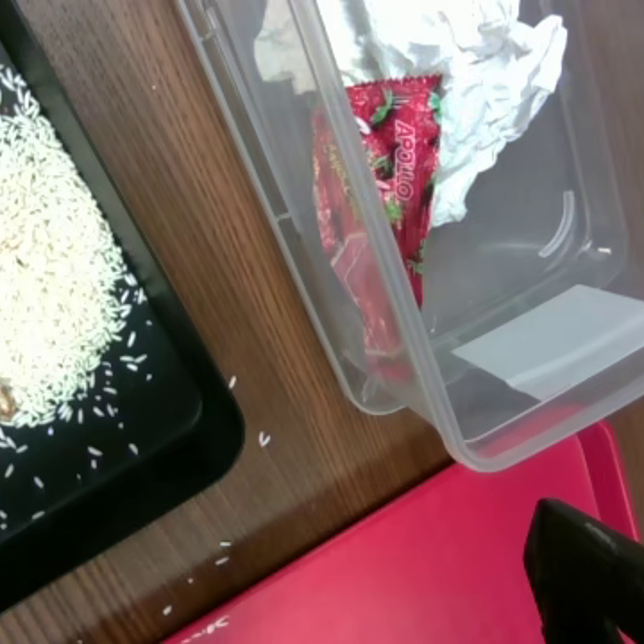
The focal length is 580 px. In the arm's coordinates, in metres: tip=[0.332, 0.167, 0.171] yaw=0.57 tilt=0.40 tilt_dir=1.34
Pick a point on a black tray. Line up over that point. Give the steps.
Black tray: at (102, 499)
Where the gripper would land: (134, 328)
Gap right in the image ≈ -0.018 m
Gap up in the image ≈ -0.081 m
Image right, in the arm's axes = (cos(yaw), sin(yaw)) = (cos(0.57), sin(0.57)) = (0.842, 0.540)
Image up, in the arm's axes = (-sin(yaw), cos(yaw)) = (-0.540, 0.842)
Move = gap right * image right + gap up * image up = -0.018 * (0.842, 0.540) + (-0.081) * (-0.540, 0.842) = (0.029, -0.078) m
Target = tip + move = (0.332, 0.167) + (0.029, -0.078) = (0.361, 0.089) m
Length of the move = sqrt(0.029^2 + (-0.078)^2) = 0.083 m
Already lined up (within 0.02 m)? 0.083 >= 0.02, so no
